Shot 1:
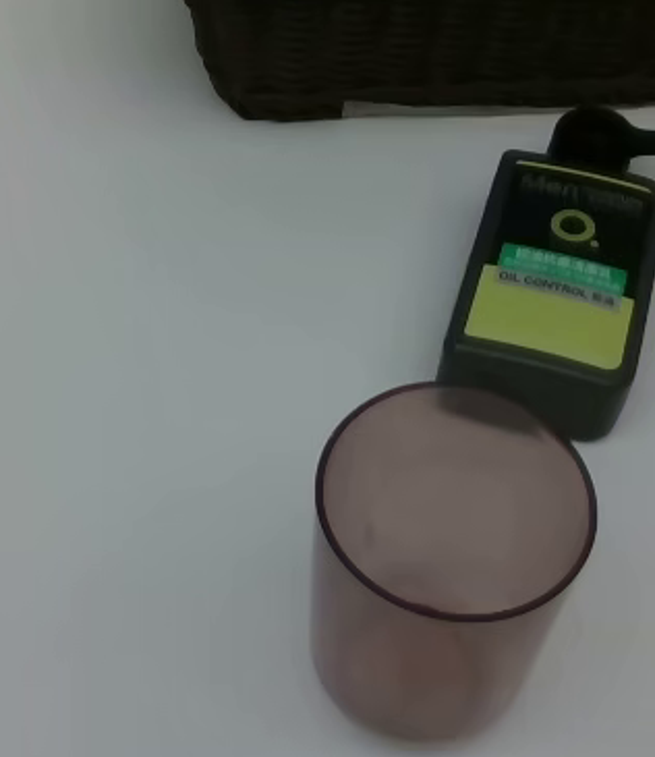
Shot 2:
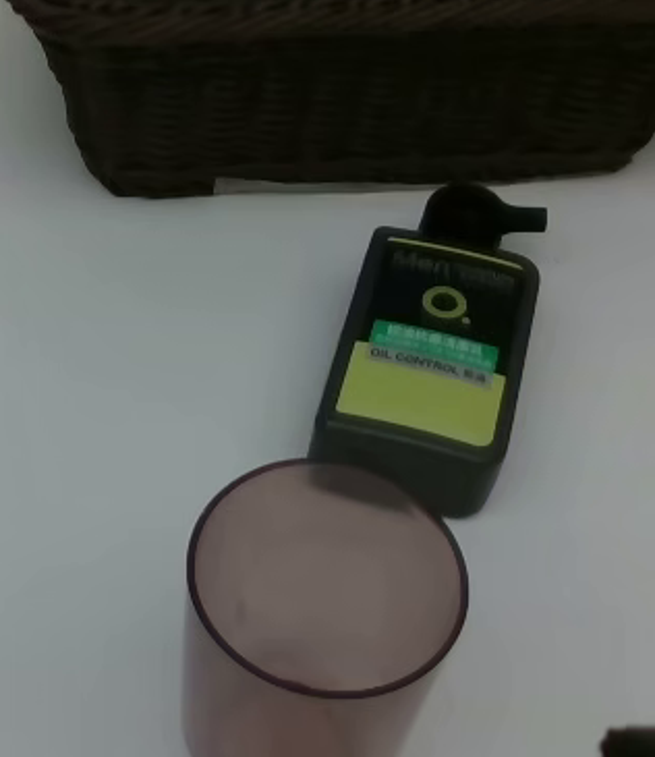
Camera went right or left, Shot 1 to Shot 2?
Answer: right
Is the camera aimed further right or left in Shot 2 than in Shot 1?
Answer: right
